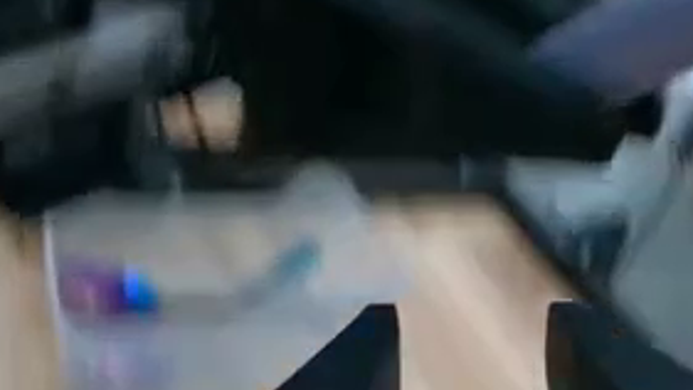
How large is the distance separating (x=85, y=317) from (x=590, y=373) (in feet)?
1.499

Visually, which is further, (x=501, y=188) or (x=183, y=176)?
(x=501, y=188)

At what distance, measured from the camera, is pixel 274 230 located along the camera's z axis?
2.074 feet

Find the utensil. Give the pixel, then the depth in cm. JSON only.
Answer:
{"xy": [284, 272], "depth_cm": 59.2}

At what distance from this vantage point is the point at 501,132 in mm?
145

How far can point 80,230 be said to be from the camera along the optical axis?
1.858 feet

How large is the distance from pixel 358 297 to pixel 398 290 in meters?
0.035

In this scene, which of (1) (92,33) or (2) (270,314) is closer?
(1) (92,33)

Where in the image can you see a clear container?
(193, 294)

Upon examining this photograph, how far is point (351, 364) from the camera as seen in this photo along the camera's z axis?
0.276ft

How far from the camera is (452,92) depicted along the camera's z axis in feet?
0.483

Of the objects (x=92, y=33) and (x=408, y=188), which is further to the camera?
(x=408, y=188)

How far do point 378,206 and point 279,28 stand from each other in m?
0.554

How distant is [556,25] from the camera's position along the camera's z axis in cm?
14.8

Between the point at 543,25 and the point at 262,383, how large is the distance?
15.09 inches

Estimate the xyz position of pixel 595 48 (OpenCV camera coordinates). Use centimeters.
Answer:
(4.3, -2.5, 13.6)

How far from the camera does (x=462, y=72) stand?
0.145 metres

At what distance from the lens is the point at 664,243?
258.0 cm

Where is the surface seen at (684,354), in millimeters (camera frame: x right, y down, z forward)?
(902, 424, 2066)
